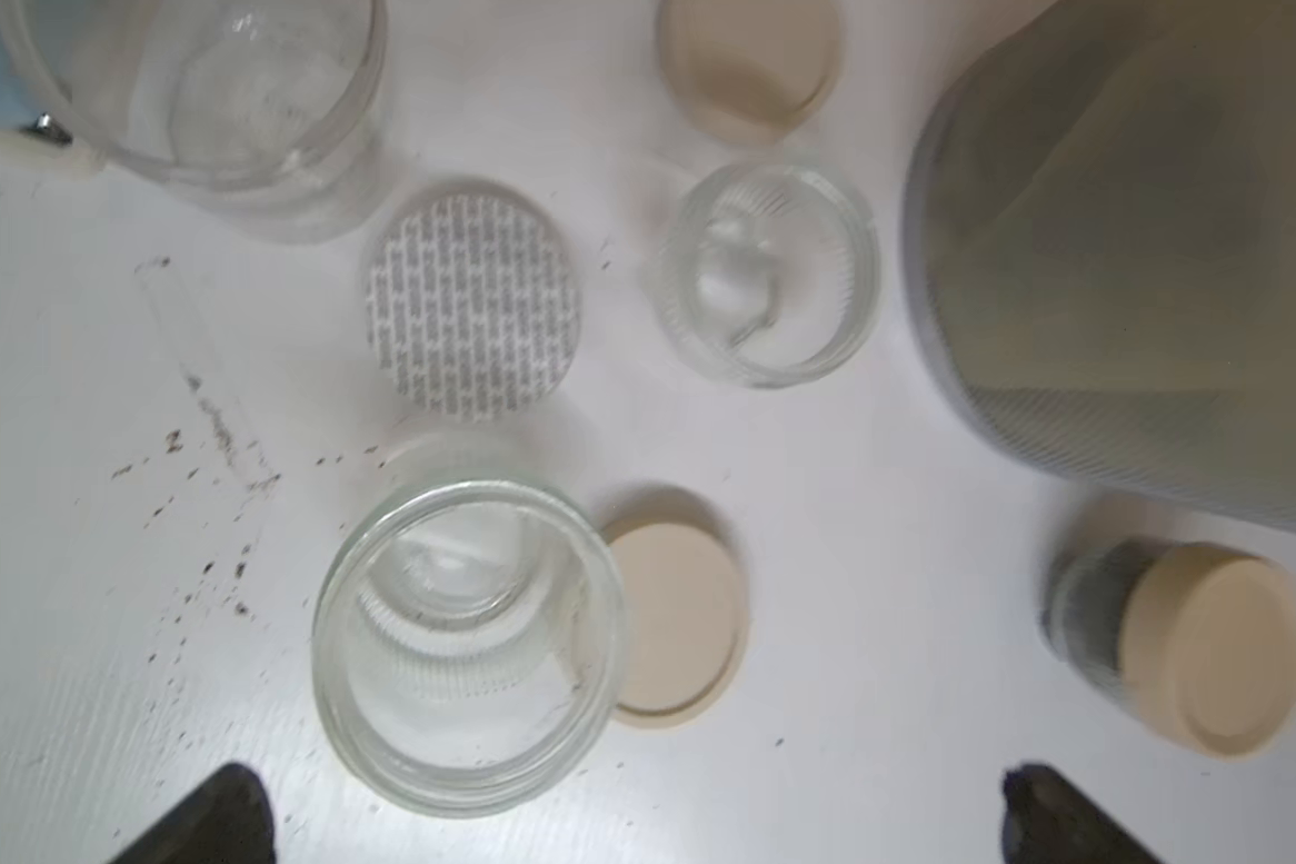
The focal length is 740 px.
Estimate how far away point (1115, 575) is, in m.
0.337
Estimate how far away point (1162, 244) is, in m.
0.241
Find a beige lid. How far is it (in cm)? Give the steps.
Position in the image: (1215, 625)
Endpoints: (1189, 746), (1238, 551)
Apparent size = sqrt((1238 - 1189)^2 + (746 - 551)^2) = 201 px
Physical size: about 7.8 cm
Distance from the camera = focal length * physical size / apparent size = 740 * 7.8 / 201 = 28.7 cm
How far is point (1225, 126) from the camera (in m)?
0.226
